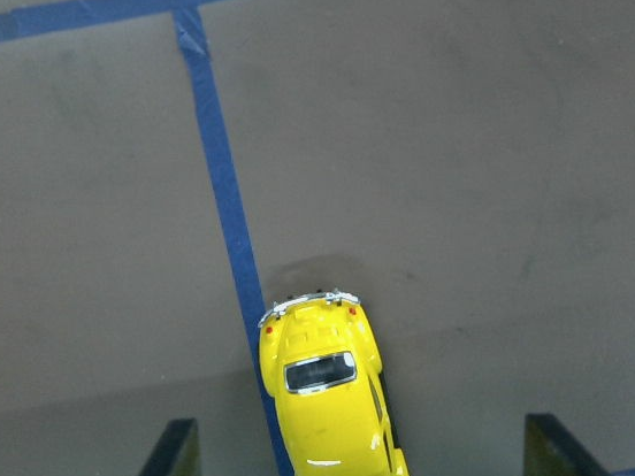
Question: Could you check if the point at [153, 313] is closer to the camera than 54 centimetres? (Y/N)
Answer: Y

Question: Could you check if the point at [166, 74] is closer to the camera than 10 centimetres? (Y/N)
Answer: N

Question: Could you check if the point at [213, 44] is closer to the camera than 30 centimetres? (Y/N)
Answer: Y

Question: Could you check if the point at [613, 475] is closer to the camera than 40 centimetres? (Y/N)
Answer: Y

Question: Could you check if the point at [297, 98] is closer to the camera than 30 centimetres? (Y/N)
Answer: Y

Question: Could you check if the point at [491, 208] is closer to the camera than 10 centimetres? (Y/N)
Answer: N

